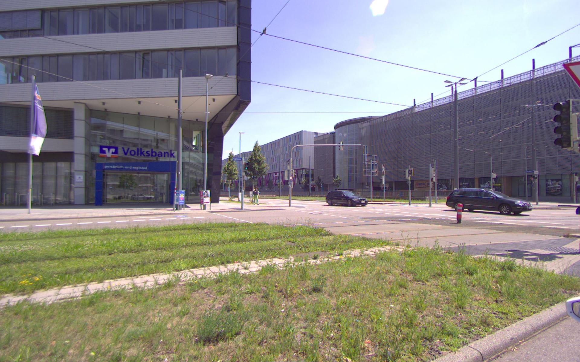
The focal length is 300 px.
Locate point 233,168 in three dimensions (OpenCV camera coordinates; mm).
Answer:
(-8578, -2115, 43144)

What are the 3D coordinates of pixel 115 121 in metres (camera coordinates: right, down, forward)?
(-16.60, -5.58, 27.93)

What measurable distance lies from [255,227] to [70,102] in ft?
80.8

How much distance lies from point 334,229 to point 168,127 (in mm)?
26004

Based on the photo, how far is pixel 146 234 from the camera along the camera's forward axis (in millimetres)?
8138

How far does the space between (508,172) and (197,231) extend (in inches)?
2640

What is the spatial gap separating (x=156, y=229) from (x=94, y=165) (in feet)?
63.5

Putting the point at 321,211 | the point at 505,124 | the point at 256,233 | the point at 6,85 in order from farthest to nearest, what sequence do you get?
1. the point at 505,124
2. the point at 6,85
3. the point at 321,211
4. the point at 256,233

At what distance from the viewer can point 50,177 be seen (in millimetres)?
27402

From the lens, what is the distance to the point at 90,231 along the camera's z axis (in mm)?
9333

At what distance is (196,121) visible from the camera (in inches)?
1241

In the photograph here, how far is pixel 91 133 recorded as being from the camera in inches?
1169

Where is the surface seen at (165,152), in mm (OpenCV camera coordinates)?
(-12598, -2928, 29649)

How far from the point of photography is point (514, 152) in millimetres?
57654

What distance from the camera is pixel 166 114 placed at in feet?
94.9

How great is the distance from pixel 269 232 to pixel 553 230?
30.4 ft

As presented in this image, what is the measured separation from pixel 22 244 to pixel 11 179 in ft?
93.0

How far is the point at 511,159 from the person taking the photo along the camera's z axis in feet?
191

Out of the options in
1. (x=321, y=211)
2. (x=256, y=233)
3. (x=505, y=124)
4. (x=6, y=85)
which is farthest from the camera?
(x=505, y=124)

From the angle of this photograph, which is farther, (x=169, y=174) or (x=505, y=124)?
(x=505, y=124)

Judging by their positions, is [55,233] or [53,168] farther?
[53,168]

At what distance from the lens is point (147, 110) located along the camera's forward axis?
27.6m

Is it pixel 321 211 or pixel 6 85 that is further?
pixel 6 85
